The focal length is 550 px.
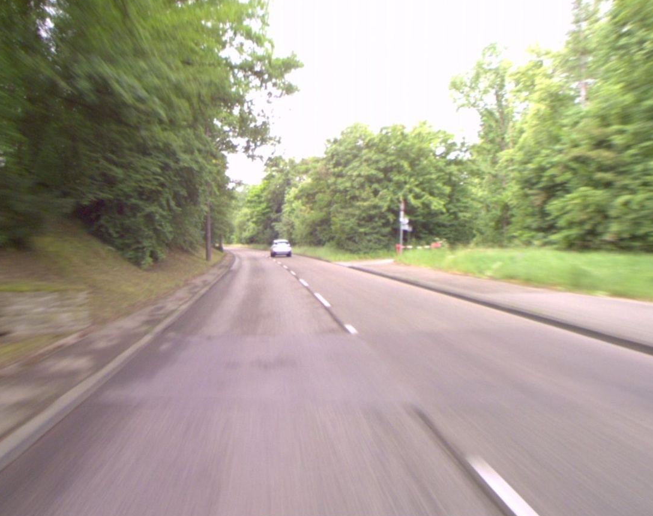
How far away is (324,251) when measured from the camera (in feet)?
149

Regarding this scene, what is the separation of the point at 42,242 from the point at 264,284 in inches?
382

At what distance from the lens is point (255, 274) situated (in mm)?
26446

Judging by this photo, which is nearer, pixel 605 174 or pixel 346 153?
pixel 605 174

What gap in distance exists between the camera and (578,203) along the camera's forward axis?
84.6 feet

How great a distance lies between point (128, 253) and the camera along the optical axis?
59.7ft

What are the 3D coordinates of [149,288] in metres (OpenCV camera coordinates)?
(-5.26, 0.90, 15.48)

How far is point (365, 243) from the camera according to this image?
39.1m

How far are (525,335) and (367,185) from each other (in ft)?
104

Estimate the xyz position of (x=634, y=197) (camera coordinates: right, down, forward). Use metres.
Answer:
(12.56, -2.56, 24.21)

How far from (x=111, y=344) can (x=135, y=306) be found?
448 centimetres

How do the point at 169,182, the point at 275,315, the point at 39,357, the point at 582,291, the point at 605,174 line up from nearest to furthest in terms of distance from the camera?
the point at 39,357 < the point at 275,315 < the point at 582,291 < the point at 169,182 < the point at 605,174

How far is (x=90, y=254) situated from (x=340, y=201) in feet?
91.6

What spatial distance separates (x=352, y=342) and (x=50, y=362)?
4761mm

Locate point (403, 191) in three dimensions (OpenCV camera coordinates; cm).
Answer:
(512, -472, 3946)

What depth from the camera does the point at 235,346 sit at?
8689 millimetres

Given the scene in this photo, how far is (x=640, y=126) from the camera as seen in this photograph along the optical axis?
15632 millimetres

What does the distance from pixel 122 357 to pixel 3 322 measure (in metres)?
1.91

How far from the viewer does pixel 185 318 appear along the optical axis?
11844mm

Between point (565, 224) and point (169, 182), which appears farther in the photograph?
point (565, 224)

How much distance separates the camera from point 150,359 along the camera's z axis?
25.7ft

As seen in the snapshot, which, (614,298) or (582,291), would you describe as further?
(582,291)

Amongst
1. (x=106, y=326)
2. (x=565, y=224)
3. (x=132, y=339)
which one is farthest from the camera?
(x=565, y=224)
